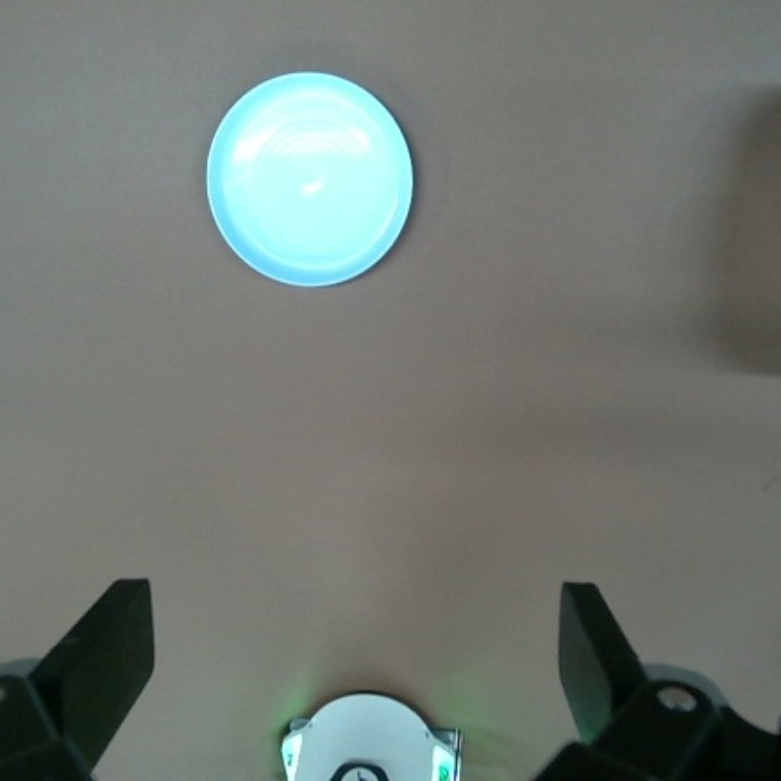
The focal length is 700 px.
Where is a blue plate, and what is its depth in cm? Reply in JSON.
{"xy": [308, 165], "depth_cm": 62.4}
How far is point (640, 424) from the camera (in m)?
0.665
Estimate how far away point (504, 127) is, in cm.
61.3
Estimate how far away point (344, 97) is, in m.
0.604
